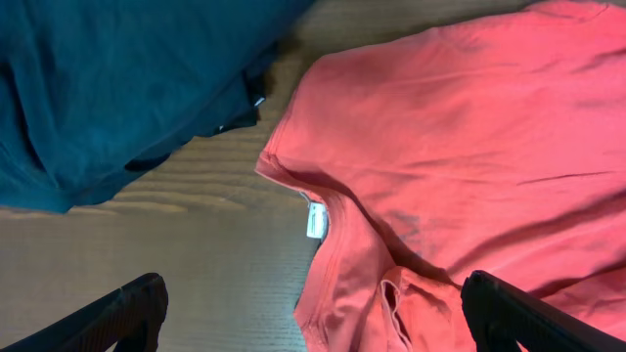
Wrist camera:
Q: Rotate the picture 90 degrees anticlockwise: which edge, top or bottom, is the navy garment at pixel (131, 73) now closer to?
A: bottom
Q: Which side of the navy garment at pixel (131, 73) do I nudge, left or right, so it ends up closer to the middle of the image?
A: left
